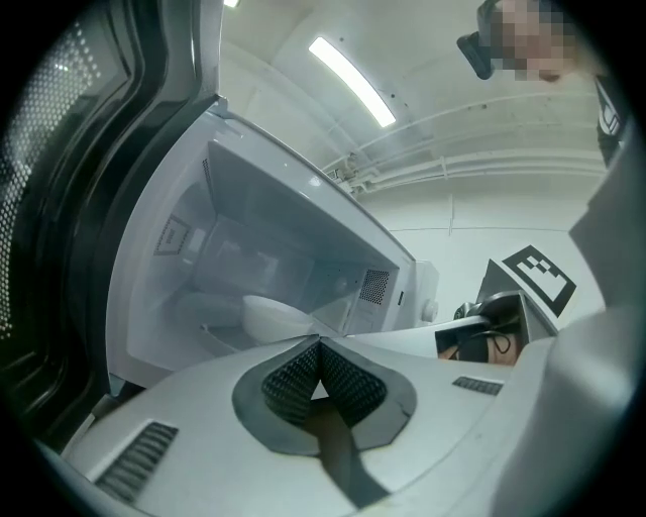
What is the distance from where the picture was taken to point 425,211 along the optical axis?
1.996 meters

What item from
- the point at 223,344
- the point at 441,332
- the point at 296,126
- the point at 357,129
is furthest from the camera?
the point at 296,126

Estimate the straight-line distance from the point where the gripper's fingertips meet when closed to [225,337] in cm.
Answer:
13.9

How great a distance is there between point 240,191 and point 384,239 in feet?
0.639

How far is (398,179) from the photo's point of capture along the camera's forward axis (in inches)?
83.94

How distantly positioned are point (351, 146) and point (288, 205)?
3001 millimetres

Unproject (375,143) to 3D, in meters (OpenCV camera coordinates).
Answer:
(0.895, -1.978, 2.159)

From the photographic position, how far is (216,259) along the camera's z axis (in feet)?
1.022

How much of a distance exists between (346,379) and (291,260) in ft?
1.183

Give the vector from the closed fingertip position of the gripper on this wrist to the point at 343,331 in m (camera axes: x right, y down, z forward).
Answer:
(0.029, 0.080, 0.154)

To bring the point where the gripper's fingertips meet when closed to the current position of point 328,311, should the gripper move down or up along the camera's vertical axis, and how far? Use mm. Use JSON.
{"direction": "down", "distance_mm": 57}

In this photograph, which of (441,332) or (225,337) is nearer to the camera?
(441,332)

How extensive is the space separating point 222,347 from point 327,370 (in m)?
0.128

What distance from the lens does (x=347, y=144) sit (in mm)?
2343

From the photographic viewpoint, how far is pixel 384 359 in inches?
2.61

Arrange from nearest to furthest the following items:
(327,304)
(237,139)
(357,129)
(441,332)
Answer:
(441,332), (237,139), (327,304), (357,129)

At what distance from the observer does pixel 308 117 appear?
203.3 centimetres

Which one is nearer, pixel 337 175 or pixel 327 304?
pixel 327 304

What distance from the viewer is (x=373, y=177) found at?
2.349 meters

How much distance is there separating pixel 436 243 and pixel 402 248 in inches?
79.98

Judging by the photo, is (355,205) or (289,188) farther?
(355,205)

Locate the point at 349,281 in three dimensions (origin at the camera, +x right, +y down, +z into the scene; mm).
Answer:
(53, 44, 302)

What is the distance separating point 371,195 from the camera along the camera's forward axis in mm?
2893

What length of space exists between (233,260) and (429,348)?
1.269 feet

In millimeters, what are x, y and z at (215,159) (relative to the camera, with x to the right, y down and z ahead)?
(-93, -87, 101)

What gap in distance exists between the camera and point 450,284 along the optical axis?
56.88 inches

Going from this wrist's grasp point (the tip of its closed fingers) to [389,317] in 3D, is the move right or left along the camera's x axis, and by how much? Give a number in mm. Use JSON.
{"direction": "right", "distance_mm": 95}
